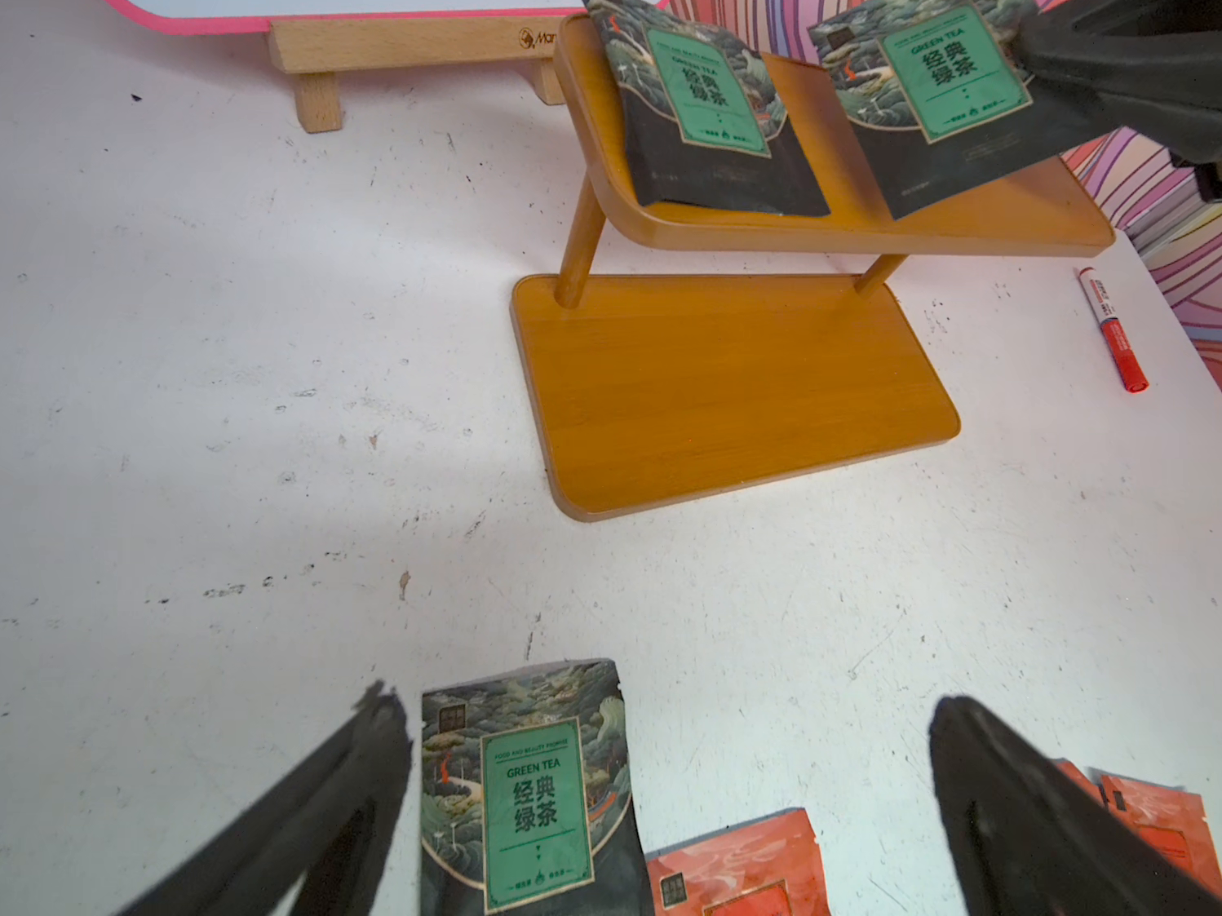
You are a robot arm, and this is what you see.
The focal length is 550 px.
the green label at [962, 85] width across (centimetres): 3.7
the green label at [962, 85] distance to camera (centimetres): 19.9
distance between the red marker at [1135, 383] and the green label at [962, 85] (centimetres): 46.8
